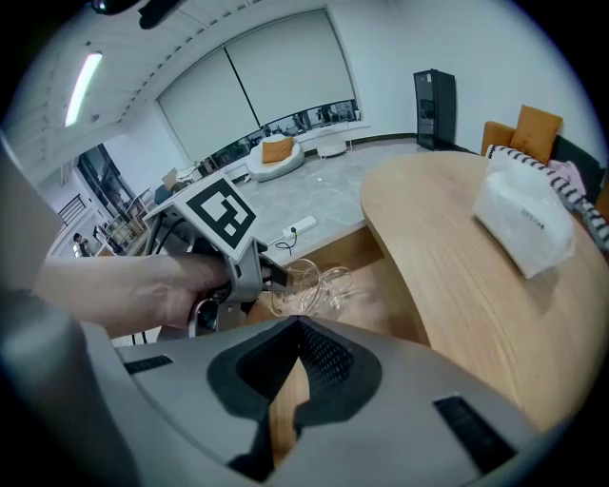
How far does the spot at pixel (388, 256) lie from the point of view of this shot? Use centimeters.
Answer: 12.4 cm.
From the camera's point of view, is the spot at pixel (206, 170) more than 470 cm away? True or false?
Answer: False.
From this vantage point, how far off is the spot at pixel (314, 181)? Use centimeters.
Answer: 140.8 cm.
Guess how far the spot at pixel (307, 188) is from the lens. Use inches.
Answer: 52.2 in.
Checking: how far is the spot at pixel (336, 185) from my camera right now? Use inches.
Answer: 47.7 in.
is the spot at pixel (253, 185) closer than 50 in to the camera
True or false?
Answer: False.
